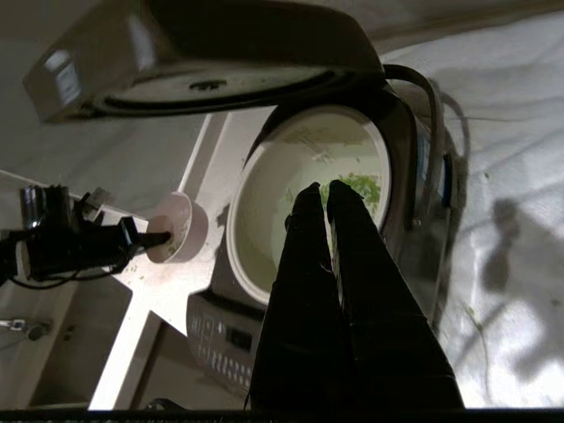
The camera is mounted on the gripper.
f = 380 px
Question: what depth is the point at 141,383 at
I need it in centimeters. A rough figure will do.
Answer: Somewhere near 89cm.

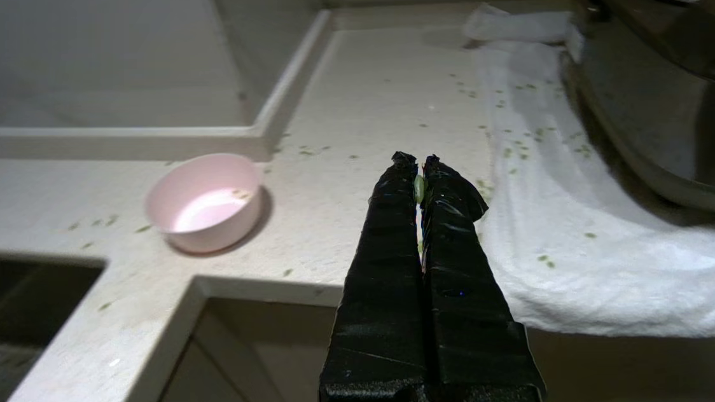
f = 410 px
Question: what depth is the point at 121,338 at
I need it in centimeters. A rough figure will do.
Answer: Somewhere near 37cm.

